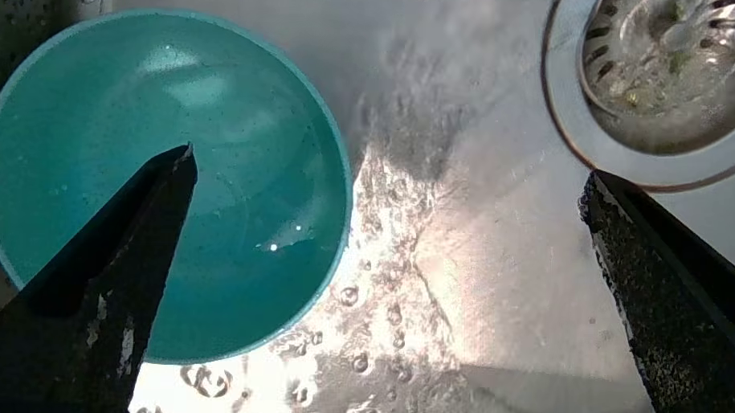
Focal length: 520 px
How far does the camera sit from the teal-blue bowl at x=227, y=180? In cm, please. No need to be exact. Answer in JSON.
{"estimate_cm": 20}
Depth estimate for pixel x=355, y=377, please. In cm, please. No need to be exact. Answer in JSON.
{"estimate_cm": 23}
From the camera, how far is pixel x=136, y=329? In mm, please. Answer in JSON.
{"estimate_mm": 87}
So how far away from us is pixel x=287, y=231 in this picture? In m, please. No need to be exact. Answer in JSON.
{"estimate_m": 0.21}
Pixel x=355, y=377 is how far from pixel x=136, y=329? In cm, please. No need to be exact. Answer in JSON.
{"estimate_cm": 16}
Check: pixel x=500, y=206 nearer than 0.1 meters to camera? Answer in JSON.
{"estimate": false}
